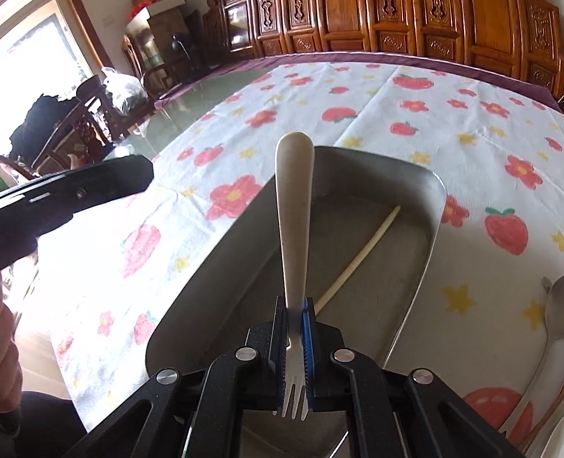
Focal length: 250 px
Prompt: How far into the scene is the cream handle @ <293, 212>, counting from the camera?
a: 0.09 m
b: 0.82 m
c: 0.39 m
d: 0.19 m
Response: a

Prompt: Check which of the spot at <405, 77> and the spot at <503, 281> is farther from the camera.
a: the spot at <503, 281>
b: the spot at <405, 77>
Response: b

Prompt: How big is the depth gap between the metal tray @ <427, 249> and the spot at <324, 340>?
a: 0.05 m
b: 0.08 m
Response: b

Prompt: So how much further back is the spot at <164, 141> than the spot at <167, 358>, then?
a: 0.19 m
b: 0.11 m
c: 0.35 m
d: 0.62 m
Response: c

Prompt: Could you estimate how far the spot at <430, 383> is from the camera?
a: 0.02 m
b: 0.01 m
c: 0.06 m
d: 0.03 m
Response: c

Prompt: The metal tray @ <427, 249> from the cream handle @ <293, 212>, distance?
a: 0.08 m
b: 0.23 m
c: 0.13 m
Response: c

Prompt: How far back from the lens is the spot at <81, 257>?
a: 0.32 m
b: 0.46 m
Response: a

